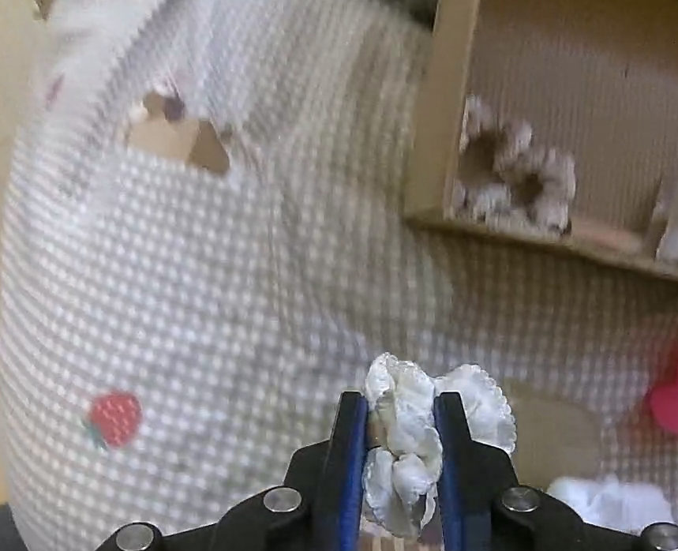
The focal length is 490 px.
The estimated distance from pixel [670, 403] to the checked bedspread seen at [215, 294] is 20.8 centimetres.
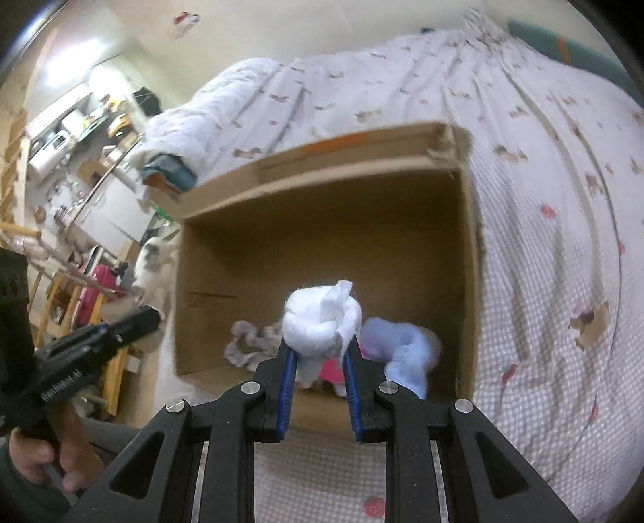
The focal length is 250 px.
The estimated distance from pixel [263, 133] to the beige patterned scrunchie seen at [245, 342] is 56.0 centimetres.
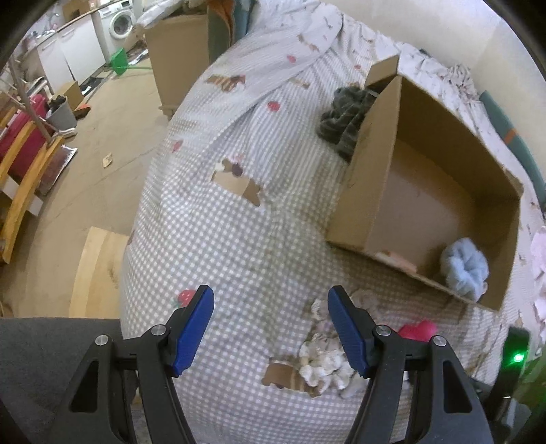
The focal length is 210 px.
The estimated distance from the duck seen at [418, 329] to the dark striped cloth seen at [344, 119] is 28.6 centimetres.
